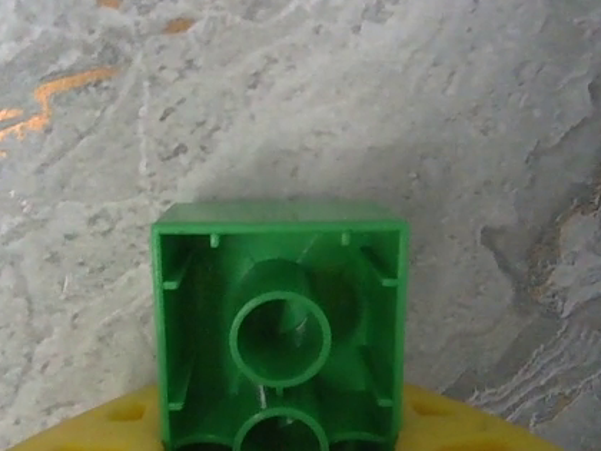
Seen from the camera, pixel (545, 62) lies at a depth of 4 inches.
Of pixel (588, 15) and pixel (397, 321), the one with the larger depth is pixel (588, 15).
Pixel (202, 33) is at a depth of 3 inches.
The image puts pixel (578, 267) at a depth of 4 inches.
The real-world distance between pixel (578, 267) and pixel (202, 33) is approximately 3 inches.
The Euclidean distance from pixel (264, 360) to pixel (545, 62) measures 3 inches.
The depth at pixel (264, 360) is 3 inches.
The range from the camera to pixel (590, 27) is 4 inches.
